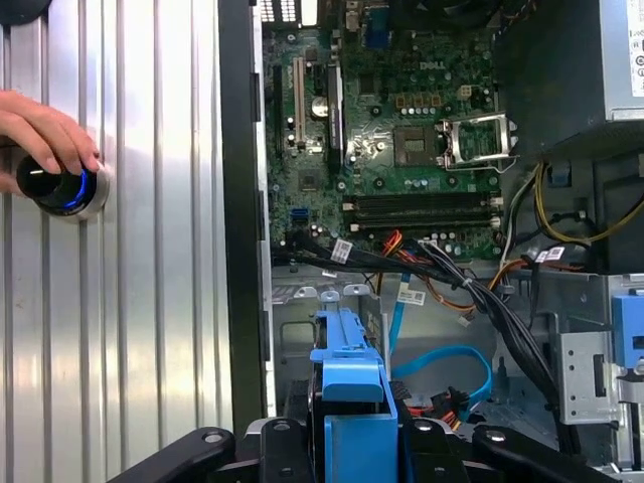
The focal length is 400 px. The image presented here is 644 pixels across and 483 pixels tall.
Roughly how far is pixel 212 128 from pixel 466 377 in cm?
38.0

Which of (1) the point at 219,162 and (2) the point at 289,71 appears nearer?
(2) the point at 289,71

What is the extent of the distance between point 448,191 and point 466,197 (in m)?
0.019

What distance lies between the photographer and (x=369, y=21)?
387 millimetres

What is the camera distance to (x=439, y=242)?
401mm

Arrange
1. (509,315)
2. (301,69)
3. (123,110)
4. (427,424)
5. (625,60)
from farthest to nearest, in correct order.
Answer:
(123,110), (301,69), (509,315), (625,60), (427,424)

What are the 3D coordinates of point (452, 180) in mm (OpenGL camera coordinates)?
(136, 67, -408)

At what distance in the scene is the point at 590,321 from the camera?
28.2 centimetres

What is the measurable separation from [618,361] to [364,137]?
28.2 centimetres

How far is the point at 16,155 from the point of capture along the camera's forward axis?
1.327ft

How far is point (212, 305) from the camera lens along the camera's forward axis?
0.423 m

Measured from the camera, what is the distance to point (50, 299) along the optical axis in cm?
41.9

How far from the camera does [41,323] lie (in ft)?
1.370

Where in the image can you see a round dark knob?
[61, 186]

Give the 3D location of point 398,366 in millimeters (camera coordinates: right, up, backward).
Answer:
(83, -127, -419)

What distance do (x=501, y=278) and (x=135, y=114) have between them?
0.415 m

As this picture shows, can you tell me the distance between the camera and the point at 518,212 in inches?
16.43

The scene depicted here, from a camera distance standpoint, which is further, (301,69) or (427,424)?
(301,69)
